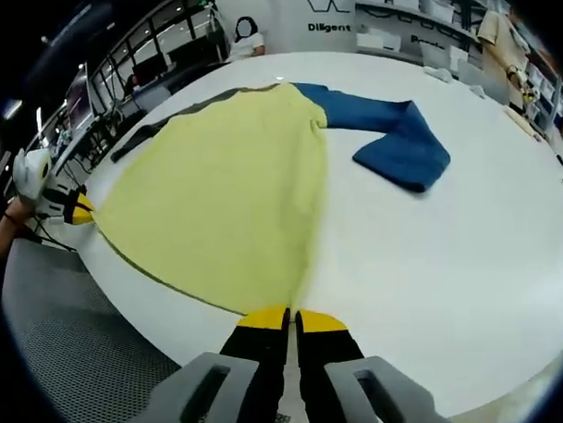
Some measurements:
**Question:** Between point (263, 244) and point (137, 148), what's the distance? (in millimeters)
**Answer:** 421 mm

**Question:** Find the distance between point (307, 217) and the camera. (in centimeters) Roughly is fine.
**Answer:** 16 cm

